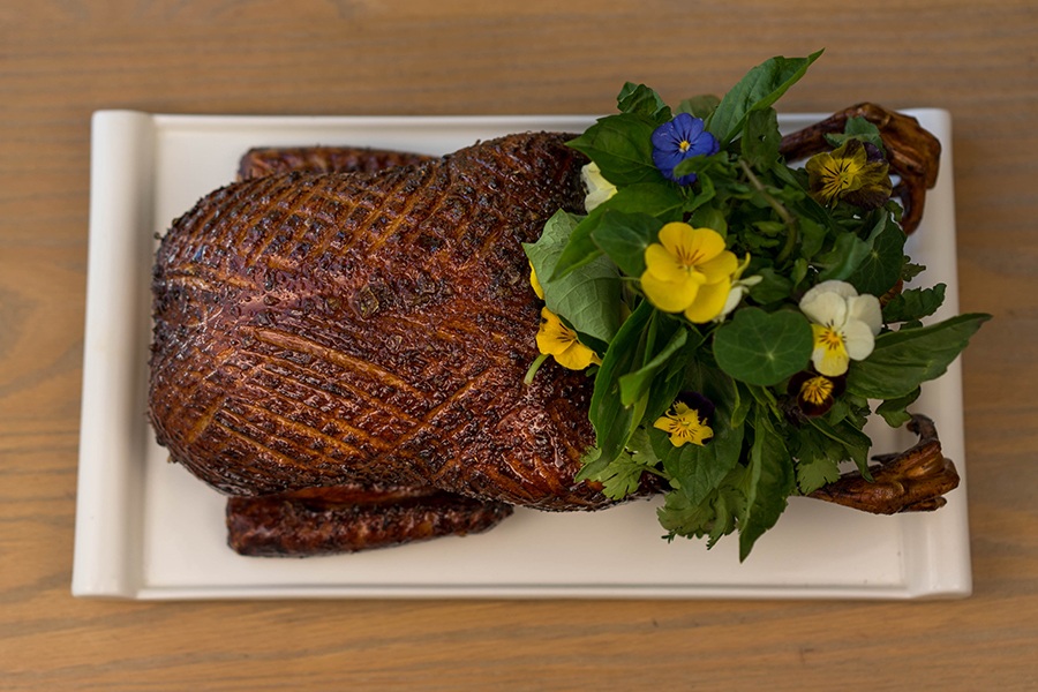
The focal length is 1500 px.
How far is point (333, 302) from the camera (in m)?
0.698
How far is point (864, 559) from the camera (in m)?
0.808
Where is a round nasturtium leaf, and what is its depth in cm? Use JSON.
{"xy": [764, 346], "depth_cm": 59.2}
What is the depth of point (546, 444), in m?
0.692
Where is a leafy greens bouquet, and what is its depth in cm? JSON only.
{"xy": [736, 305], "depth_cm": 60.0}
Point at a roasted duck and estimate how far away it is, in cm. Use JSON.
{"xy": [374, 344], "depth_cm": 69.7}
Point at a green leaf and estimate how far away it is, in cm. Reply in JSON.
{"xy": [765, 483], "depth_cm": 64.8}
